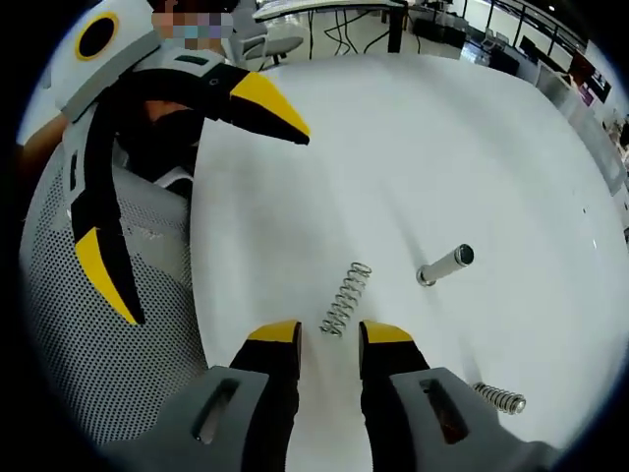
Estimate how far from the lens the spring located at 345,295 is. A rough figure will do. Tell me briefly.
6 in, roughly.

How much distance separates the camera from the pin located at 444,265? A rough figure will do. Answer in a sentence.
The camera is 4 in from the pin located at 444,265.

Based on this photo, what's the distance between the spring located at 345,295 and the pin located at 444,265? A rough figure will do. Tell me briefly.
About 3 in.

depth of point 237,137
A rough figure will do. Tell me briefly.
Maybe 9 in.

